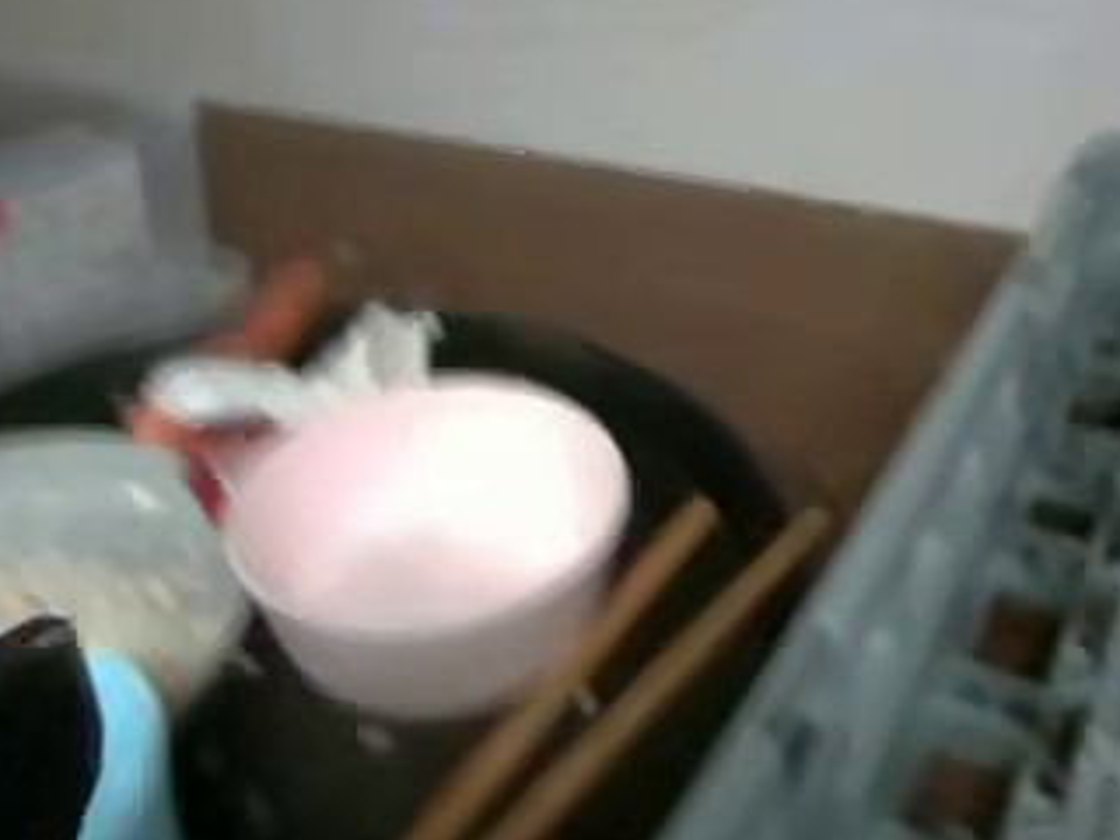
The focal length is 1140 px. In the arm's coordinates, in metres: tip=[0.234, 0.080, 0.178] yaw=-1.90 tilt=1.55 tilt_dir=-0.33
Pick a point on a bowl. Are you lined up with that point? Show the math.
Bowl: pixel (421, 530)
Going straight down, the gripper lands: below the picture
Error right in the picture: about -0.076 m
Error up in the picture: about 0.244 m
Picture right, in the arm's axes = (cos(yaw), sin(yaw)) = (cos(-1.90), sin(-1.90)) = (-0.323, -0.946)
Picture up, in the arm's axes = (-sin(yaw), cos(yaw)) = (0.946, -0.323)
Move = error right * picture right + error up * picture up = -0.076 * (-0.323, -0.946) + 0.244 * (0.946, -0.323) = (0.255, -0.007) m
Target = tip + move = (0.234, 0.080) + (0.255, -0.007) = (0.489, 0.073) m
Distance to move = sqrt(0.255^2 + (-0.007)^2) = 0.255 m
Lined up (within 0.02 m)? 0.255 >= 0.02, so no
